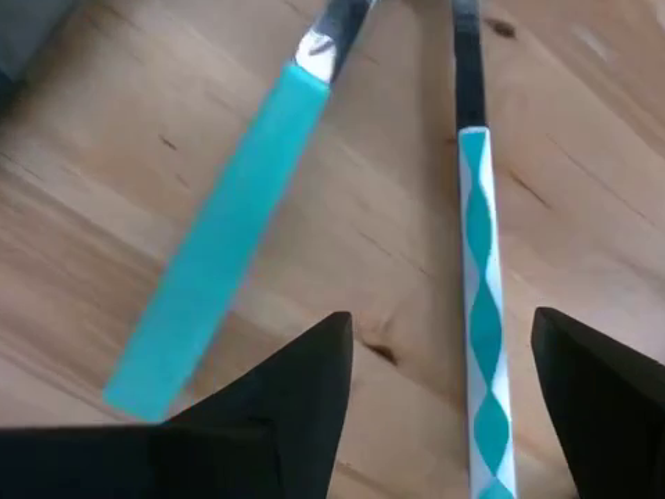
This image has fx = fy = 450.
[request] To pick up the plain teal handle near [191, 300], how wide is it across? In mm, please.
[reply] It measures about 15 mm.
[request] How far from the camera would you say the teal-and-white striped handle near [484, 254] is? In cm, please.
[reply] The camera is 11.3 cm from the teal-and-white striped handle near [484, 254].
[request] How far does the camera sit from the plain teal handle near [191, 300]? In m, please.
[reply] It's roughly 0.116 m from the lens.
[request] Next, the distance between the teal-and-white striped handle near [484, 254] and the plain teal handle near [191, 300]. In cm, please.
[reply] Best guess: 7.6 cm.
